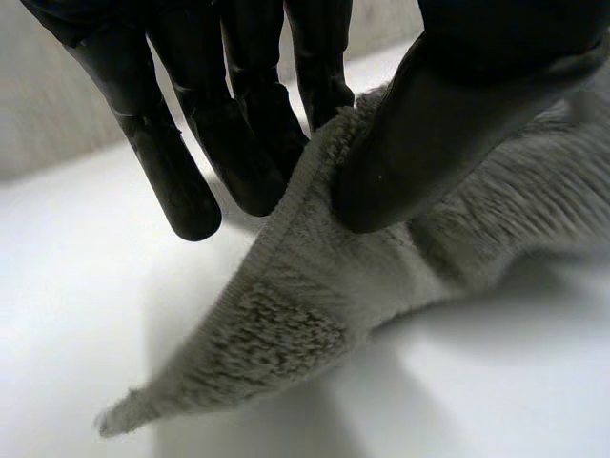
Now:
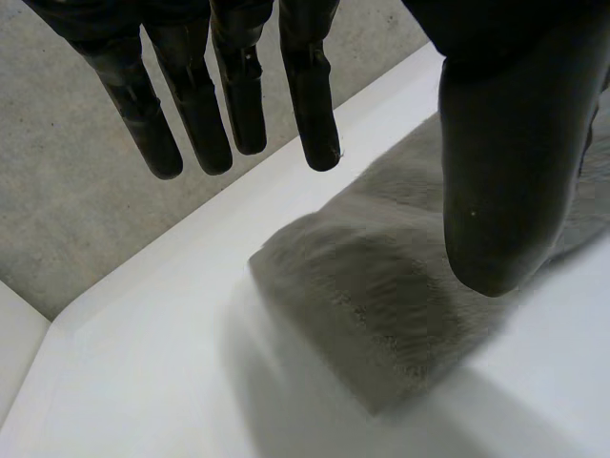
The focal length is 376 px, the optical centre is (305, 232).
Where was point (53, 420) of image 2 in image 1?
out of view
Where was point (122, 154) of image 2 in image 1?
[55, 61]
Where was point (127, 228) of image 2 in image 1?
[44, 140]
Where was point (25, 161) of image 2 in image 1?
out of view
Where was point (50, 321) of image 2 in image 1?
out of view
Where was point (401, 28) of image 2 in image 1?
[376, 24]
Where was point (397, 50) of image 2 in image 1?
[367, 44]
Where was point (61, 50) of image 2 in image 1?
out of view
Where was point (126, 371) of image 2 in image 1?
out of view
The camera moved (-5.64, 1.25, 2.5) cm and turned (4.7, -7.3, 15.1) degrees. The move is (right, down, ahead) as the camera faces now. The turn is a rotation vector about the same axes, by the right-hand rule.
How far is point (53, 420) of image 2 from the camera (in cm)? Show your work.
Same point in image 1: out of view, so can't triangulate
Depth ≈ 32.1 cm
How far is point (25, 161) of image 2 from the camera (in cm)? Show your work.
Same point in image 1: out of view, so can't triangulate
Depth ≈ 52.4 cm
